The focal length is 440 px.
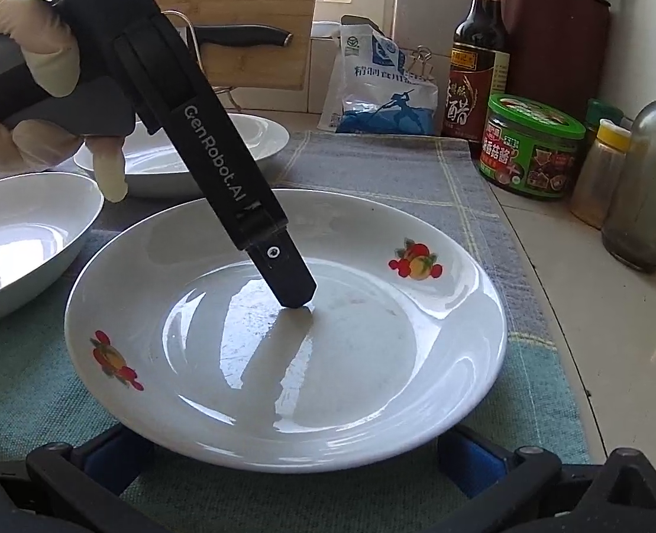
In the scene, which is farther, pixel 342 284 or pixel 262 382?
pixel 342 284

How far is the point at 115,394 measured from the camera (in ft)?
0.38

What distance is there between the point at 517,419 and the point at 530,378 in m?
0.03

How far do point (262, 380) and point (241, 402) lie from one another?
1.3 centimetres

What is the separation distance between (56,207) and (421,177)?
298mm

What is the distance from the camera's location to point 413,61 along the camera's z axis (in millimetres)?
478

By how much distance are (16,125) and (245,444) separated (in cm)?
16.2

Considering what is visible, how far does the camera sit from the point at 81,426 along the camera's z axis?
0.457 feet

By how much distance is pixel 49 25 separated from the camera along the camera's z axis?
124mm

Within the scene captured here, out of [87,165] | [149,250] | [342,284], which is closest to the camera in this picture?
[149,250]

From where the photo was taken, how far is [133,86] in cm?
12.7

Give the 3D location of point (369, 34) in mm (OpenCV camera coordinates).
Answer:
(54, -283, 484)

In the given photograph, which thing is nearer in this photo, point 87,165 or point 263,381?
point 263,381

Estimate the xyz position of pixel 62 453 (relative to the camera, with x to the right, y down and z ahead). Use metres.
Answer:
(-0.058, 0.040, 0.078)

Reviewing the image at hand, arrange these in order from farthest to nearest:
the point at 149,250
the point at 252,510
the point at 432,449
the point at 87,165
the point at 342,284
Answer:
the point at 87,165
the point at 342,284
the point at 149,250
the point at 432,449
the point at 252,510

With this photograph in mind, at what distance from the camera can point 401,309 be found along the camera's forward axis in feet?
0.67

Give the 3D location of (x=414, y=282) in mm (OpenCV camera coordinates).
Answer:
(43, 7, 216)

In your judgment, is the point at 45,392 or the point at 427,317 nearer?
the point at 45,392

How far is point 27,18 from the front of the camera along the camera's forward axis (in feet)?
0.39

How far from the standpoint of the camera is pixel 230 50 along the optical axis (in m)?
0.48

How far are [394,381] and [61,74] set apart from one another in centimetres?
17.4

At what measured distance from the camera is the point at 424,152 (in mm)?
455

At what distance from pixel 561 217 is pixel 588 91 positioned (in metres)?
0.19
